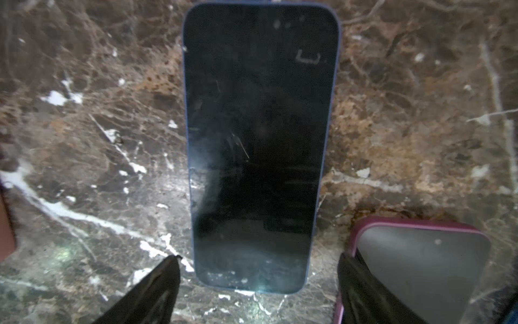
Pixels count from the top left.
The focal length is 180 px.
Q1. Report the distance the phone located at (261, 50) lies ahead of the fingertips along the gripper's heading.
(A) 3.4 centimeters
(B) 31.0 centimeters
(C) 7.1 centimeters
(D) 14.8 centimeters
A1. A

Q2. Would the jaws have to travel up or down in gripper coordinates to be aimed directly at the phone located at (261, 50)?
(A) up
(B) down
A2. A

